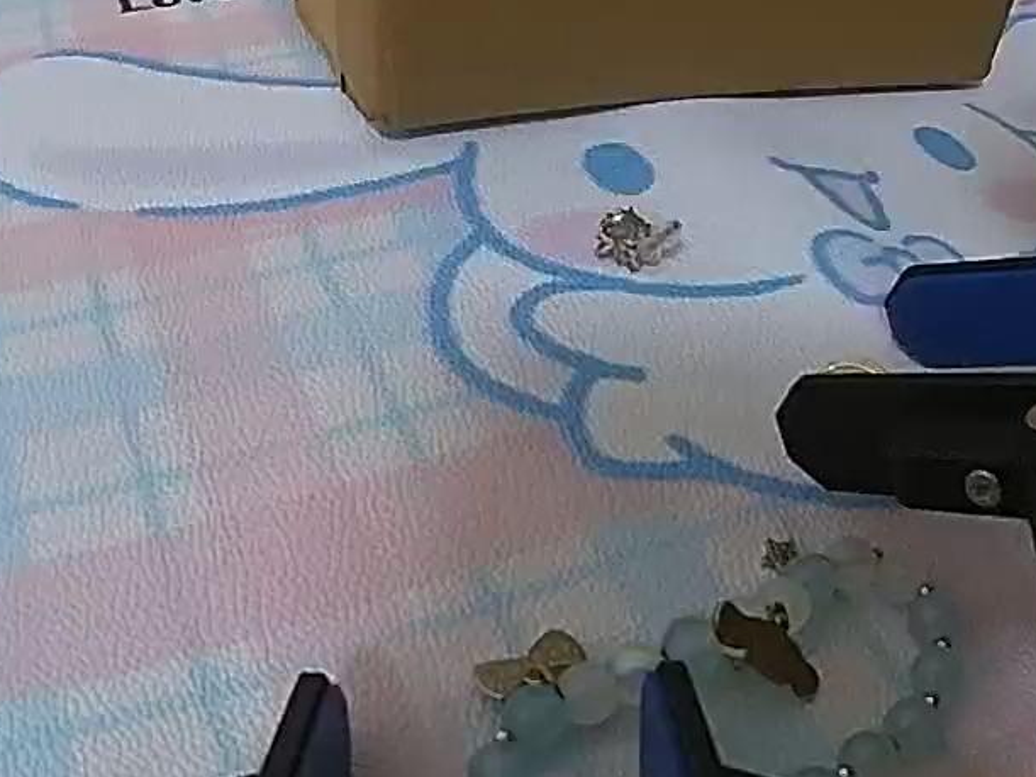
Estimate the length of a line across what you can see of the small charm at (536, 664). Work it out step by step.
Real span: about 1.5 cm
Edges: (482, 691), (580, 644)
Span in pixels = sqrt((580 - 482)^2 + (691 - 644)^2) = 109 px
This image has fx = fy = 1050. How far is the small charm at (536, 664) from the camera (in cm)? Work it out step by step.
Distance = focal length * real span / span in pixels = 1050 * 1.5 / 109 = 14.4 cm
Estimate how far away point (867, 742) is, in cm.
13.2
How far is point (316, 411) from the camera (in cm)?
16.4
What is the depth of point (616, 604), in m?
0.14
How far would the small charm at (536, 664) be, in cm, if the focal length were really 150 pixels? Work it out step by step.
Distance = focal length * real span / span in pixels = 150 * 1.5 / 109 = 2.1 cm
